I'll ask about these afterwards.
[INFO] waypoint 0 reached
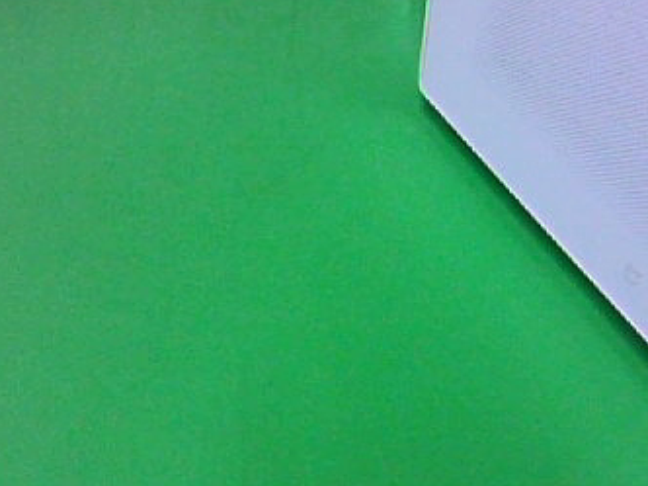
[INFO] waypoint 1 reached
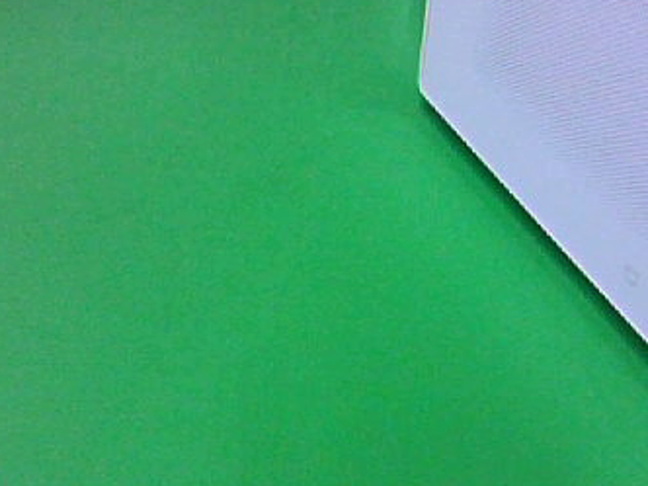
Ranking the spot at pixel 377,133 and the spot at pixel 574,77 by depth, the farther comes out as the spot at pixel 377,133.
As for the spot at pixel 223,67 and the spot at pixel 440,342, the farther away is the spot at pixel 223,67.
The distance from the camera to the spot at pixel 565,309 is 45.2 cm.
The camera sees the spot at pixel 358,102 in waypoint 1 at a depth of 55.4 cm.
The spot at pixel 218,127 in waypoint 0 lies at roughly 54.0 cm from the camera.
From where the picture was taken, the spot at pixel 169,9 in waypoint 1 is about 61.7 cm away.
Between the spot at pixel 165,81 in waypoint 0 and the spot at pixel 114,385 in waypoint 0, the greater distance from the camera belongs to the spot at pixel 165,81 in waypoint 0.
